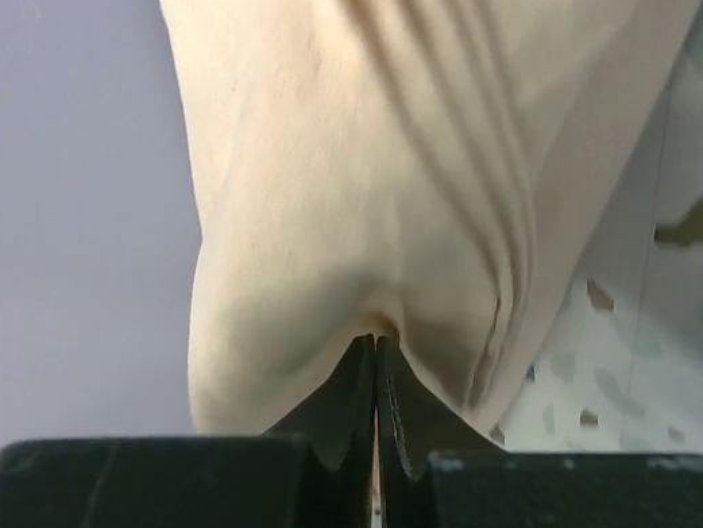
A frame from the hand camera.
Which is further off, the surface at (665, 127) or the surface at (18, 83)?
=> the surface at (18, 83)
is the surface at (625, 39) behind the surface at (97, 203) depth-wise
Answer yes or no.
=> no
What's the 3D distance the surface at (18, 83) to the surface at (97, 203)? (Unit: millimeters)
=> ~145 mm
